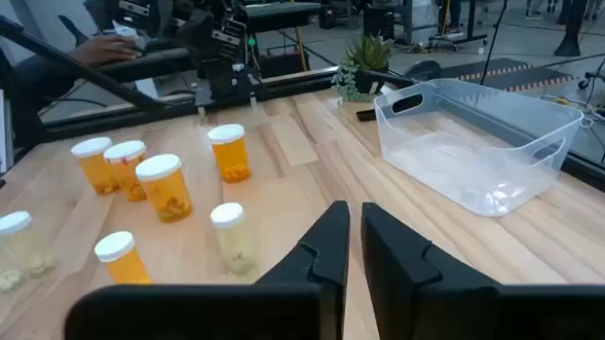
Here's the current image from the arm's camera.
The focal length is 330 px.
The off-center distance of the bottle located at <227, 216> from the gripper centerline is 9.4 centimeters left.
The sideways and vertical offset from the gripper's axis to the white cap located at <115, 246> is 17.6 centimeters left and 10.0 centimeters down.
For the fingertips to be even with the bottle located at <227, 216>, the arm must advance 14.9 centimeters.
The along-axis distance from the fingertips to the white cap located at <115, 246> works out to 12.1 centimeters.
